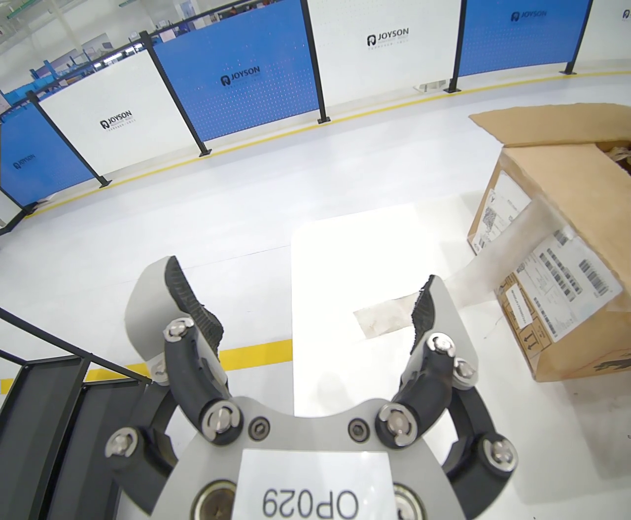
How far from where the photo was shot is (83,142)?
8.101 feet

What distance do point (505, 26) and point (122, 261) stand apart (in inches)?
160.81

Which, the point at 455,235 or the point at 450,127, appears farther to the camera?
the point at 450,127

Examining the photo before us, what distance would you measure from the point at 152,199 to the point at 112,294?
1111 millimetres

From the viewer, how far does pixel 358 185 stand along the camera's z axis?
165.2 cm

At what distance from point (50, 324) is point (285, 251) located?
1.669m

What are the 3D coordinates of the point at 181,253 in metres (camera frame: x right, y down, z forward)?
(-0.853, -0.084, 1.588)

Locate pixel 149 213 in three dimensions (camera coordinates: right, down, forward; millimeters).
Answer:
(-1388, -463, 2038)

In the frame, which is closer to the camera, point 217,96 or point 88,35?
point 217,96

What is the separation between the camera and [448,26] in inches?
80.01

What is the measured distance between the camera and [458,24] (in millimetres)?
2025

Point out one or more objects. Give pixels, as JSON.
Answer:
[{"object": "box", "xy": [551, 238]}]

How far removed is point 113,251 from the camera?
5.920 feet

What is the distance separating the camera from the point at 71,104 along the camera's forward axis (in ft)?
7.185

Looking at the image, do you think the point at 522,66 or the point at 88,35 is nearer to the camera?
the point at 522,66

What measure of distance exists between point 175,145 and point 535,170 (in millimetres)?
3226

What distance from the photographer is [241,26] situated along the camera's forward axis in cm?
195.1

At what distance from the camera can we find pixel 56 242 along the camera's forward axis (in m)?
2.151
